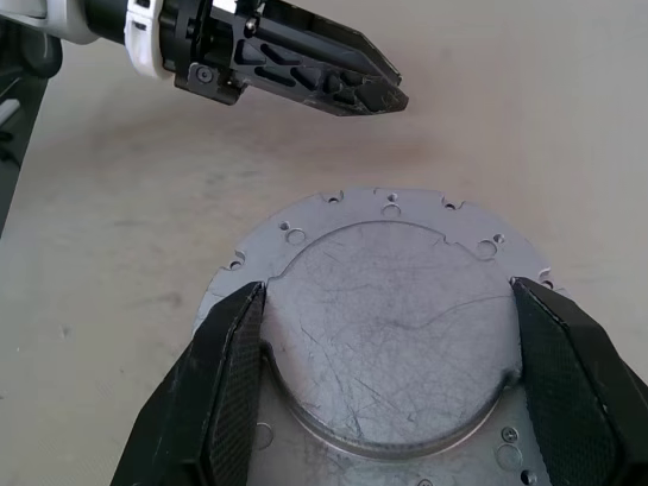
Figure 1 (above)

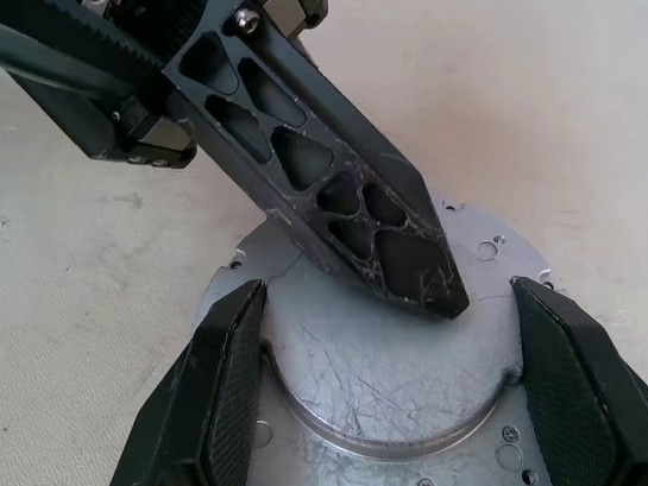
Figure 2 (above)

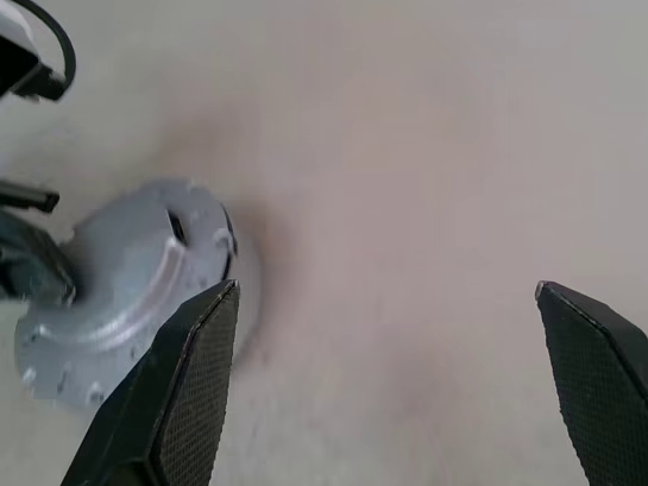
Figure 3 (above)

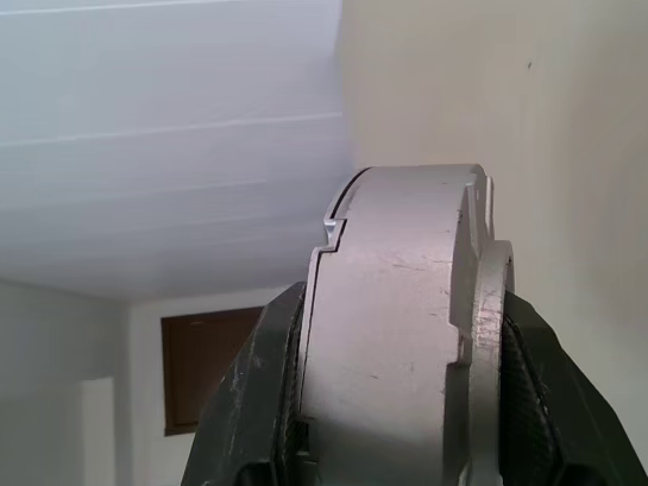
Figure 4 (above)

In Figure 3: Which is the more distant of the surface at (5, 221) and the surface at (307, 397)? The surface at (307, 397)
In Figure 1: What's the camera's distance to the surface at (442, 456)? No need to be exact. ~9 cm
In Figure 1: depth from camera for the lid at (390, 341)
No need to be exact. ~10 cm
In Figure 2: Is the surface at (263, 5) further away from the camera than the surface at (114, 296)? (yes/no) No
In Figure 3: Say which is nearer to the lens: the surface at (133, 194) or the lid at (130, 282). The lid at (130, 282)
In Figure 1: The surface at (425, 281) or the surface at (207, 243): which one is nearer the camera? The surface at (425, 281)
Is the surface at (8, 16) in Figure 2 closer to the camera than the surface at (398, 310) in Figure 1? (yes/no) Yes
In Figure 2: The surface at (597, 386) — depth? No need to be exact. ~7 cm
